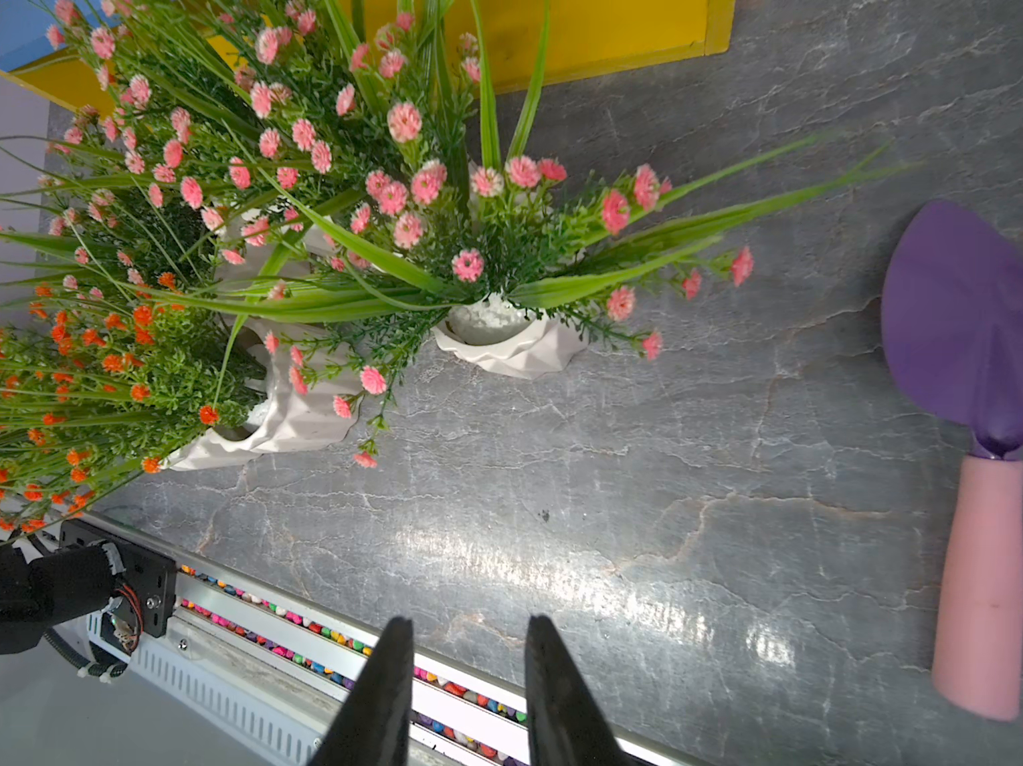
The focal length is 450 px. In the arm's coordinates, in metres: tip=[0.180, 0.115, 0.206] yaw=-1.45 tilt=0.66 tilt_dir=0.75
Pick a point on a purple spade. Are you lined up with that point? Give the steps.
Purple spade: pixel (980, 346)
Where the gripper would land, going straight down: (600, 499)
Offset right in the picture ≈ 0.158 m
Offset up in the picture ≈ 0.075 m
Picture right, in the arm's axes = (cos(yaw), sin(yaw)) = (cos(-1.45), sin(-1.45)) = (0.121, -0.993)
Picture up, in the arm's axes = (-sin(yaw), cos(yaw)) = (0.993, 0.121)
Move = offset right × picture right + offset up × picture up = 0.158 × (0.121, -0.993) + 0.075 × (0.993, 0.121) = (0.094, -0.148) m
New position = tip + move = (0.180, 0.115) + (0.094, -0.148) = (0.274, -0.033) m
Distance to move = √(0.094² + (-0.148)²) = 0.175 m
Lined up (within 0.02 m)? 0.175 ≥ 0.02, so no
